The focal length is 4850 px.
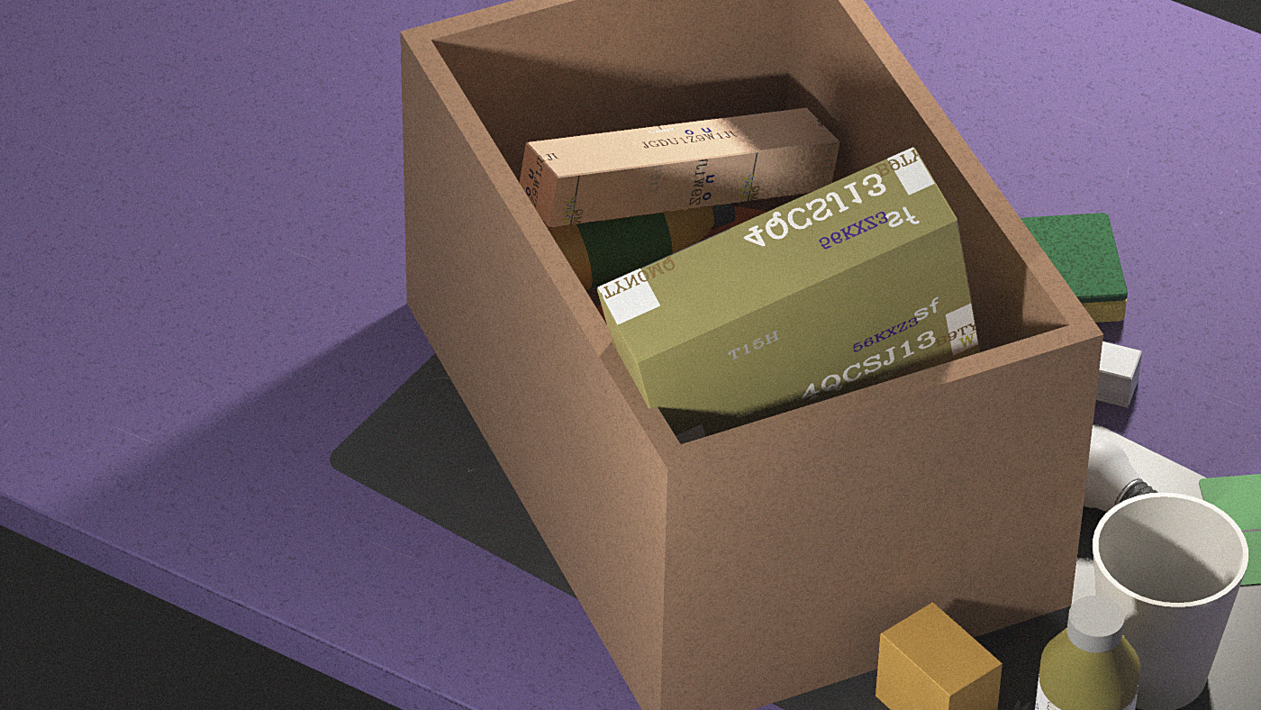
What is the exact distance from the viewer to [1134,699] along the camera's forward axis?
104.13 inches

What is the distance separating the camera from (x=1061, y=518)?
2.735 meters

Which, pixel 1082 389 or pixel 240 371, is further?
pixel 240 371

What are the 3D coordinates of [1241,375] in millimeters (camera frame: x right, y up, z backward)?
(369, -12, -2931)

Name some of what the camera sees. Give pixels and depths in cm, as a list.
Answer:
- box [677, 167]: 282.0 cm

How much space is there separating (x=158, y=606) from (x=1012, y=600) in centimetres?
101.9

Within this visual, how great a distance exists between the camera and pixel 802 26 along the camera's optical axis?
2.900 metres

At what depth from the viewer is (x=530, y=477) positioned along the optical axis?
2813mm

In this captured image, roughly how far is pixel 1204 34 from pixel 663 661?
2.315 feet

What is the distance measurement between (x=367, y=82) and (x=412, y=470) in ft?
1.134

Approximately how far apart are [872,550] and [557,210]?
28.3cm

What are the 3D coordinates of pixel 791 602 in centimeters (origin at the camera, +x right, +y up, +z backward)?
(8.9, -13.7, -268.4)

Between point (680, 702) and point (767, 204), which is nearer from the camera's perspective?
point (680, 702)

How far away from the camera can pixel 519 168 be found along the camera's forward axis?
9.528 feet

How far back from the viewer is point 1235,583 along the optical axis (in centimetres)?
267.1

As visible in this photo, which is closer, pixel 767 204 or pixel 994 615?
pixel 994 615

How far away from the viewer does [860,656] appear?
274.4 centimetres

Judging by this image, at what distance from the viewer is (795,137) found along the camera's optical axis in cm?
286.5
